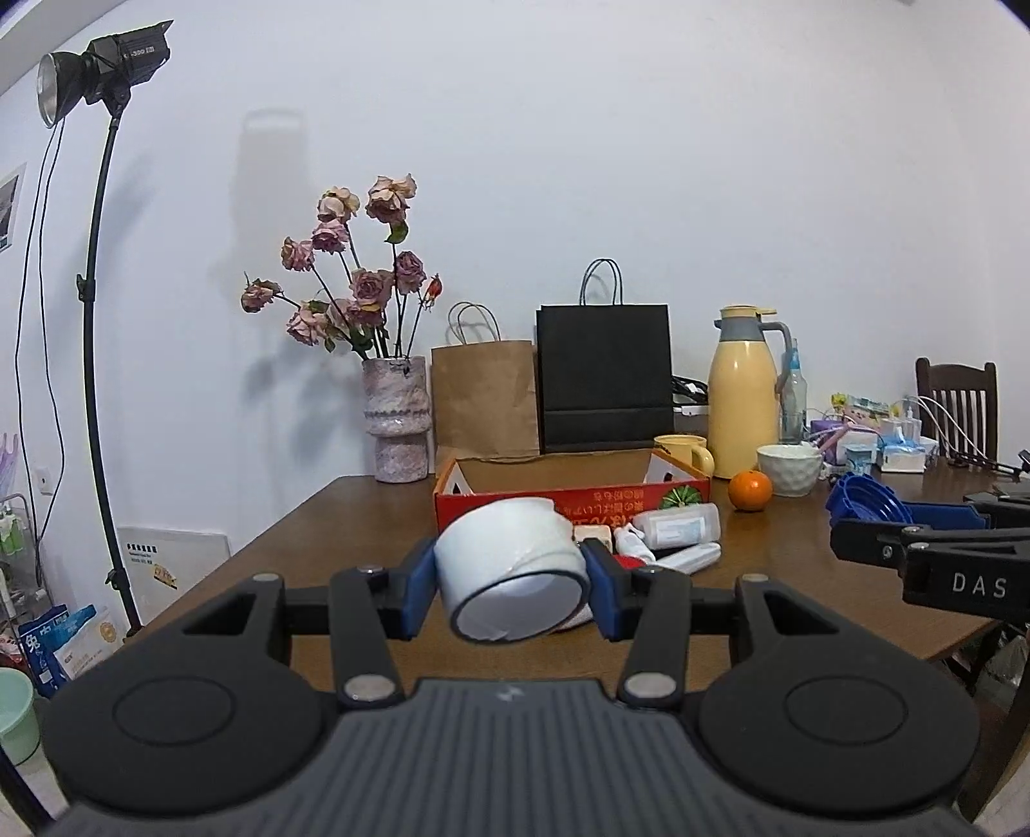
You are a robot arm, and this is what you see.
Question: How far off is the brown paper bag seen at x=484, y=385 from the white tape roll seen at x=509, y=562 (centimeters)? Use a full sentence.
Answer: The straight-line distance between the white tape roll seen at x=509, y=562 and the brown paper bag seen at x=484, y=385 is 83.4 cm.

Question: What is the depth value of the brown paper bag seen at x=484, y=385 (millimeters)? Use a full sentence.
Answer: The distance from the camera to the brown paper bag seen at x=484, y=385 is 944 mm.

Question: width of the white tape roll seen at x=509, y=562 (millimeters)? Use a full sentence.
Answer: To fit around the white tape roll seen at x=509, y=562, the fingers should spread 40 mm.

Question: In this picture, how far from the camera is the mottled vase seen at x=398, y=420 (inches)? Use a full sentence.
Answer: Measured from the camera, the mottled vase seen at x=398, y=420 is 34.9 in away.

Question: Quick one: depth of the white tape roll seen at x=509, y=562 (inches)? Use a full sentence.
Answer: Relative to the camera, the white tape roll seen at x=509, y=562 sits at a depth of 4.8 in.

